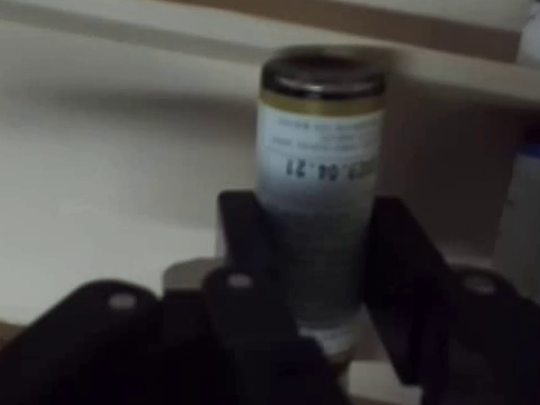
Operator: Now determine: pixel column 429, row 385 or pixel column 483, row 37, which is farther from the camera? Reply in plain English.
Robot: It's pixel column 483, row 37.
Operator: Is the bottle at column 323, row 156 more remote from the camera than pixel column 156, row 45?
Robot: No
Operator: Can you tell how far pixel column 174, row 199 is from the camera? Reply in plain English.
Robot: Depth: 197 mm.
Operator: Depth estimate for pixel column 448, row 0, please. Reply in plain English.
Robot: 189 mm from the camera.
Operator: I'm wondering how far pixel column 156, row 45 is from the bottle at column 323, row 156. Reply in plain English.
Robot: Roughly 55 mm.
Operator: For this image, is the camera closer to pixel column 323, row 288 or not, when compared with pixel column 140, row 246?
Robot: Yes
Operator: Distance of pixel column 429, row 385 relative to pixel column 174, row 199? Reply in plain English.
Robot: Best guess: 81 mm.
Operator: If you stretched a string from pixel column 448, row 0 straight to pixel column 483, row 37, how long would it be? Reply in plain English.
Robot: The distance is about 12 mm.
